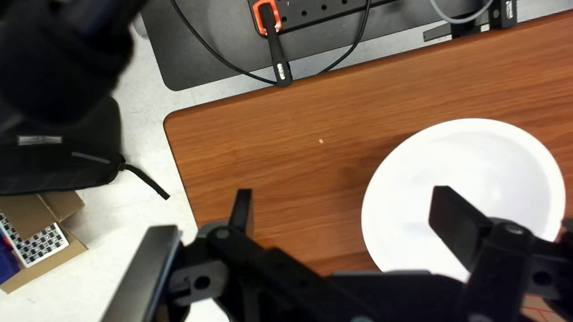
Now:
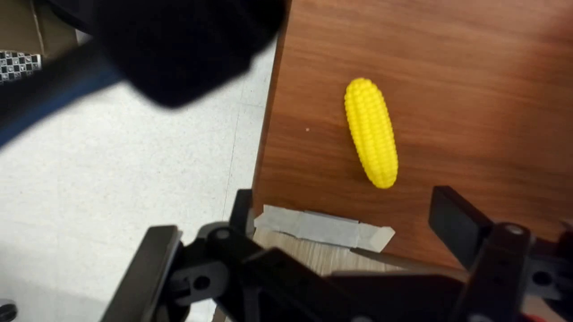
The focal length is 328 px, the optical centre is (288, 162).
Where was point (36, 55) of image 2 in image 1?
[53, 224]
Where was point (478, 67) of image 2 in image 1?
[312, 216]
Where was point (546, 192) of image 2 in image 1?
hidden
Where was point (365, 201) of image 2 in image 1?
hidden
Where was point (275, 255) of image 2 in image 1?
on the gripper
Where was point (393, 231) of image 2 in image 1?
hidden
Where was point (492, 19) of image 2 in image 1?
[305, 192]
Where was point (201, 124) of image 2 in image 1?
hidden
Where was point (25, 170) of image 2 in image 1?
[81, 305]
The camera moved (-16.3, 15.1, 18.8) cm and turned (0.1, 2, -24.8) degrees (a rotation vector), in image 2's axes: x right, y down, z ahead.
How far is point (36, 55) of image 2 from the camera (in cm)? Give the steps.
Match in image 1: (53, 224)
Lens distortion: small
Without the rotation = (53, 224) rotated by (-0.1, -2, 24.8) degrees = (31, 117)
Disparity in y = 117 - 55 = 62 px
Pixels from centre = 117 - 162 = -45 px
Depth = (focal length · move down - pixels from centre · move ahead) / disparity = (328 · 15.1 - (-45) · 18.8) / 62 = (4952.8 - (-846)) / 62 = 5798.8 / 62 = 93.5 cm
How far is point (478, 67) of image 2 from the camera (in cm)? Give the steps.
Match in image 1: (312, 216)
Lens distortion: small
Without the rotation = (312, 216) rotated by (-0.1, -2, 24.8) degrees = (276, 219)
Disparity in x = 276 - 478 = -202 px
Pixels from centre = 276 - 288 = -12 px
Depth = (focal length · move right - pixels from centre · move ahead) / disparity = (328 · (-16.3) - (-12) · 18.8) / (-202) = (-5346.4 - (-225.6)) / (-202) = -5120.8 / (-202) = 25.4 cm
